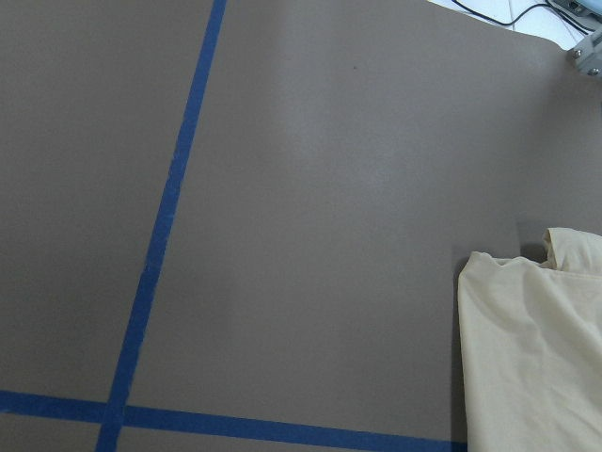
In the depth comparison of the surface at x=464, y=407 and the surface at x=382, y=116, the closer one is the surface at x=464, y=407.
